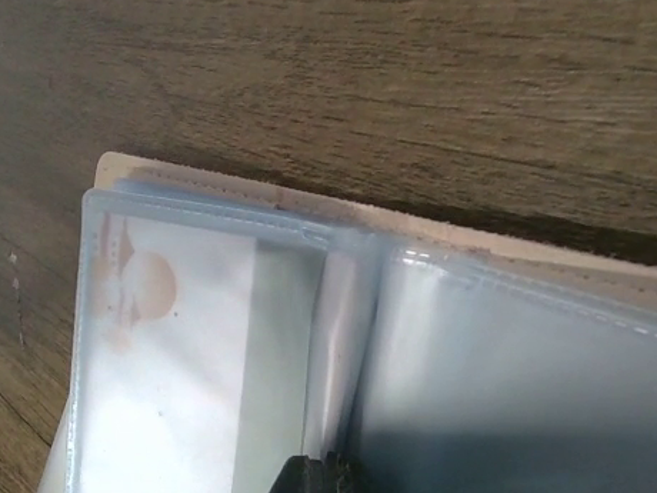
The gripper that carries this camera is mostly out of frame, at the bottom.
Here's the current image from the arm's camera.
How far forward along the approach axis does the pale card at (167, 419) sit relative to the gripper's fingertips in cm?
1.4 cm
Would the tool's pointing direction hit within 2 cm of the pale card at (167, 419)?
no
